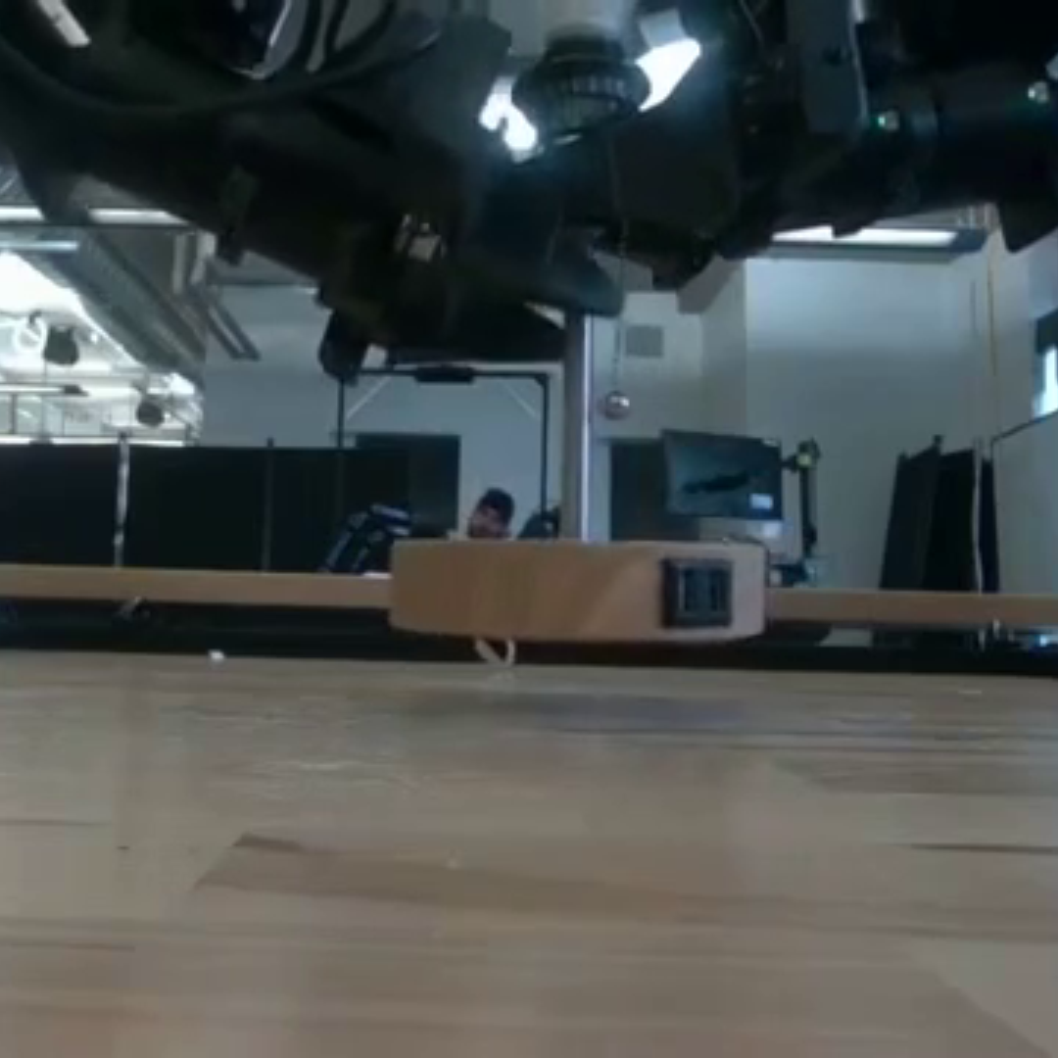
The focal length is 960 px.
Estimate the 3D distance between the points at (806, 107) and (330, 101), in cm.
16.2
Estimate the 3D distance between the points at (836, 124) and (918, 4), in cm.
13.5
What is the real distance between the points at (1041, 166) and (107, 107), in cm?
34.7
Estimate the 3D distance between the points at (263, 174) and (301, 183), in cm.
1.3
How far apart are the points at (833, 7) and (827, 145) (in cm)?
4.1
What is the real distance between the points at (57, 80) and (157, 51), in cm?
3.5
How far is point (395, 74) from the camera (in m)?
0.35
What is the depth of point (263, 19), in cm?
34.9
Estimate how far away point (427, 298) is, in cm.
39.7
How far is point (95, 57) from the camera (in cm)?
32.4
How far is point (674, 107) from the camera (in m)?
0.34
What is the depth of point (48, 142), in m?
0.33
